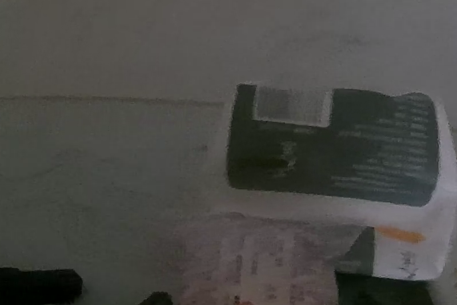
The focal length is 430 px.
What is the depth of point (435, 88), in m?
0.28
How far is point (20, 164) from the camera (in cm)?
25.4
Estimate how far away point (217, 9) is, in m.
0.35
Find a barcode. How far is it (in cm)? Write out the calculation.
Location: (276, 105)
Edge pixels: (253, 104), (331, 108)
Size in the image = sqrt((331 - 253)^2 + (108 - 104)^2) = 78 px
Physical size ≈ 3.3 cm
Depth = focal length * physical size / size in the image = 430 * 3.3 / 78 = 18.2 cm
